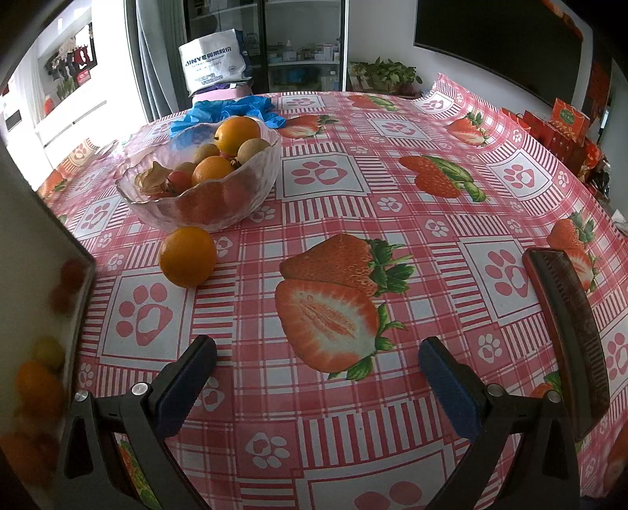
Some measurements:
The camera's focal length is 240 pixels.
How far off is the loose orange at pixel 187,257 from whoever took this picture? Roughly is fine.
128 mm
Does point 419,305 appear closer to the camera than point 223,213 in this picture?
yes
Which is the more faraway one, point 462,375 or point 312,94?
point 312,94
Checking: how far is point 233,316 from my camera right now? Roughly is fine.
132 mm
Where along the depth axis is point 323,130, counting from the camera? Roughly is fine.
280 mm
Depth estimate for point 325,243, please. Roughly is fine.
163 mm
Tell me how far it is between point 233,316 and the loose orange at pixel 187,257. Roughly is fine.
44 mm
Please give distance of point 419,305 from point 223,213. Roughly is fine.
142 mm
